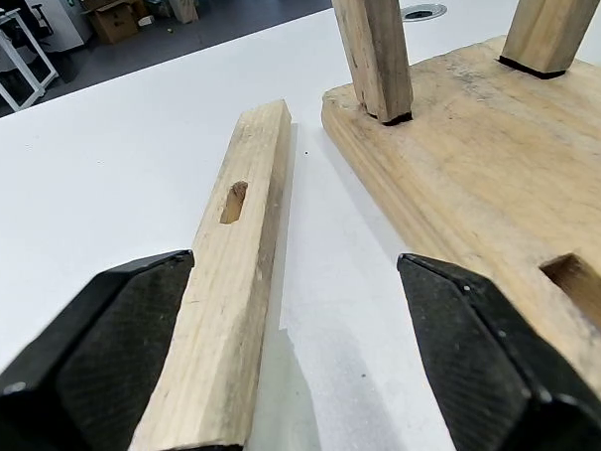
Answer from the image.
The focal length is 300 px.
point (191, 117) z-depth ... 0.292 metres.
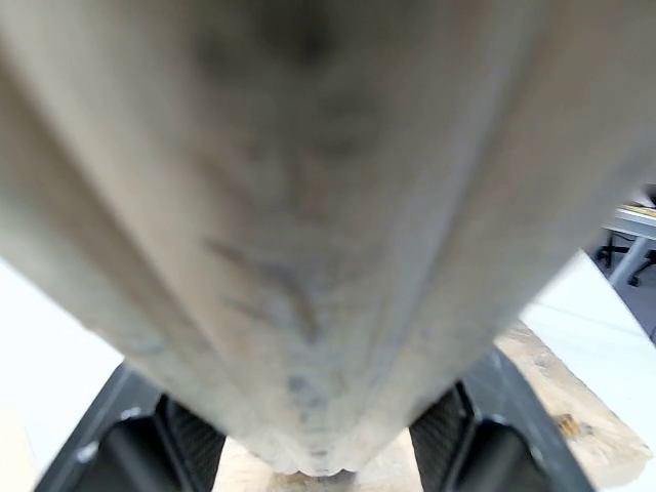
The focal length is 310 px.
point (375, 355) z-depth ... 0.051 metres.
